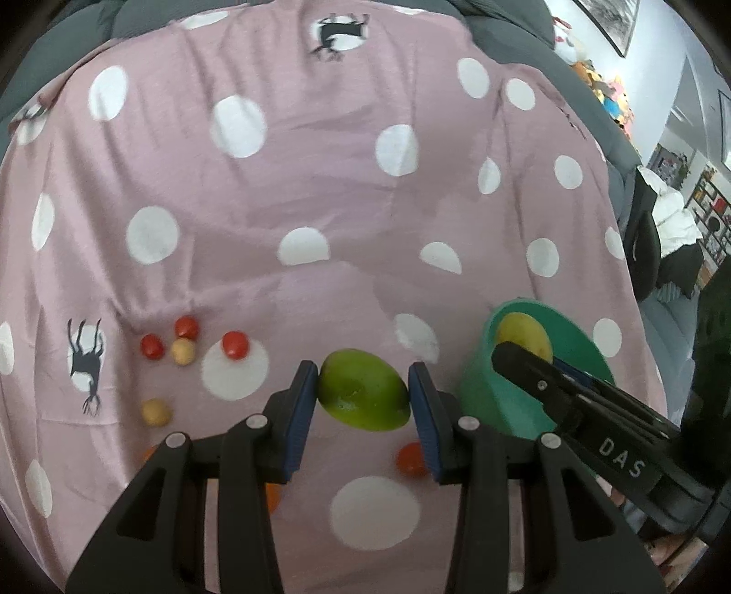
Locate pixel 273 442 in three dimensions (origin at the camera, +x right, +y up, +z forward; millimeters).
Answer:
(-28, -43, 74)

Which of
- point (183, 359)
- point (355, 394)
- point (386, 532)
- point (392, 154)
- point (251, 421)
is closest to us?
point (251, 421)

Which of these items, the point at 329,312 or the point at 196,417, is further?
the point at 329,312

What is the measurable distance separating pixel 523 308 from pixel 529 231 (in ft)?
0.738

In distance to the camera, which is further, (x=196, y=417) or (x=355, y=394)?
(x=196, y=417)

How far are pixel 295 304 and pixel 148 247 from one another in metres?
0.190

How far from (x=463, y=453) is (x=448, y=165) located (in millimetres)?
398

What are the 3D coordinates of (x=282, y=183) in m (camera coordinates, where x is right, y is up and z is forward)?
(-0.098, 0.136, 0.300)

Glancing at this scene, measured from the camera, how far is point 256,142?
25.6cm

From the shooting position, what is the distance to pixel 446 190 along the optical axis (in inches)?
15.95

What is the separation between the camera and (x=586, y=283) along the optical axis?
0.389m

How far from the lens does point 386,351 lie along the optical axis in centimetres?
26.6

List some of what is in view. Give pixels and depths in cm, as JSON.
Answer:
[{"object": "green lime-like fruit", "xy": [363, 391], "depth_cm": 10.8}, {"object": "pink dotted cloth", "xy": [292, 183], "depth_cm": 30.5}, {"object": "bowl", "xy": [493, 393], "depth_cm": 18.3}]

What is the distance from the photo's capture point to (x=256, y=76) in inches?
8.38

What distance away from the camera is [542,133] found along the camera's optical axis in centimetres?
37.9

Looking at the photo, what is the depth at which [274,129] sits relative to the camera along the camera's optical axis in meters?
0.254

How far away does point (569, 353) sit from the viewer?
0.918ft

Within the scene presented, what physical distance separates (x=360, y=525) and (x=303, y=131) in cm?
38.1
